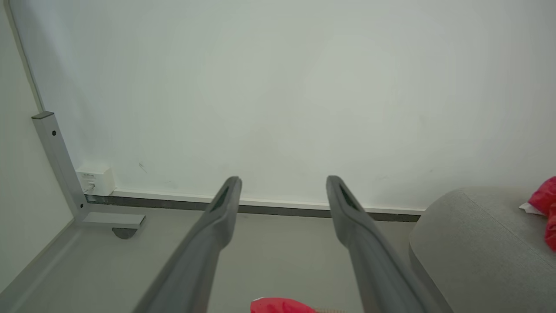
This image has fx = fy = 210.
Next: the point at [64, 100] or the grey metal post at [59, 161], which is closer to the camera? Answer: the grey metal post at [59, 161]
How far back from the lens is the dark castor at [124, 233]? Answer: 0.613 m
Give me the range from the camera to the point at [339, 286]. Answer: 0.593 m
How far is it from the dark castor at [124, 233] over to the grey metal post at [59, 161]? Answer: 0.258 m
Can you tell how far the point at [189, 15] is from the camera? Answer: 0.494 m
From the camera, how far is the point at [107, 114]? Answer: 0.591 m
